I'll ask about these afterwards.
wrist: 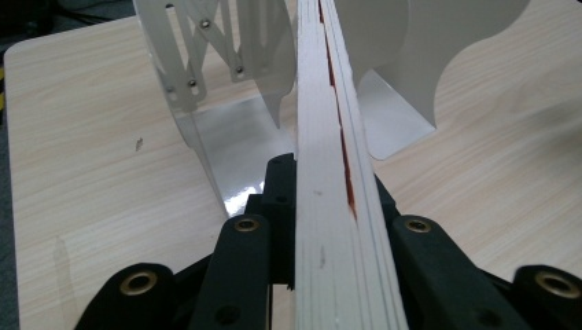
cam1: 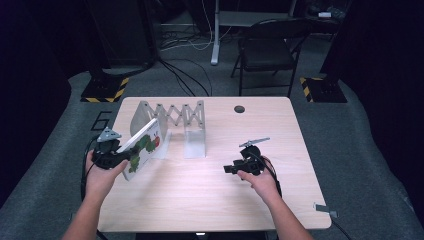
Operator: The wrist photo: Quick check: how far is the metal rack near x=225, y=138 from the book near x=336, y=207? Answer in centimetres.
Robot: ~24.5cm
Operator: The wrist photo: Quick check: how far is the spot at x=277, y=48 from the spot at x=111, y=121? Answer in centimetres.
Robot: ~18.8cm
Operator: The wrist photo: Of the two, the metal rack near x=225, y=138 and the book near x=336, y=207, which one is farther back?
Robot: the metal rack
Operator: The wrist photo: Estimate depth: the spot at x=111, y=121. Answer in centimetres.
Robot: ~30.7cm
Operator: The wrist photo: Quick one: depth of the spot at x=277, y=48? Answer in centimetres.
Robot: ~27.1cm
